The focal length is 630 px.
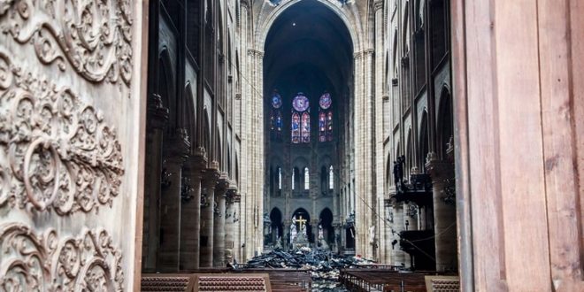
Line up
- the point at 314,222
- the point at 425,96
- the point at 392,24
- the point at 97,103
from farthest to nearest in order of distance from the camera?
the point at 314,222, the point at 392,24, the point at 425,96, the point at 97,103

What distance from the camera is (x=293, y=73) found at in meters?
66.3

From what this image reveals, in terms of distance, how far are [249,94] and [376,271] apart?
21288 millimetres

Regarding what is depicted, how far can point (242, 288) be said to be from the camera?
29.2ft

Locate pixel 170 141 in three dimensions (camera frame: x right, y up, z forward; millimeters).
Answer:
(-3535, 141, 18438)

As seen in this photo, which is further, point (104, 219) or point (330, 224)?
point (330, 224)

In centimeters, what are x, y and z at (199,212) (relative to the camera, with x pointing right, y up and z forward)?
(-319, -231, 2191)

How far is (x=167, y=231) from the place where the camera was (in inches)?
742

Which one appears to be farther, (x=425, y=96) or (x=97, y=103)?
(x=425, y=96)

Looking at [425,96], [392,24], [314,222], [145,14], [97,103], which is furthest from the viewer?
[314,222]

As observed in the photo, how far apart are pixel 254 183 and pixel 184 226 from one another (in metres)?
21.0

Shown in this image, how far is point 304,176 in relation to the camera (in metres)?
66.5

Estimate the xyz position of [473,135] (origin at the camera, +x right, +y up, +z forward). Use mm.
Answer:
(1302, 73, 4543)

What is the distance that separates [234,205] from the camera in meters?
36.3

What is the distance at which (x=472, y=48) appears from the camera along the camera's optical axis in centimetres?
462

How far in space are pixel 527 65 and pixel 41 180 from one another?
10.5 ft

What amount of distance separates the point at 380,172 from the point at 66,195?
35.0 m

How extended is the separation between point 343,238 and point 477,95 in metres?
55.8

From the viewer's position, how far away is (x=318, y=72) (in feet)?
214

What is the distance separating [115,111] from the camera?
4.21 m

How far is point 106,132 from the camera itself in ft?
13.3

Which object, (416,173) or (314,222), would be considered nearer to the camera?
(416,173)

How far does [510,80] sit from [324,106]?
6310 cm
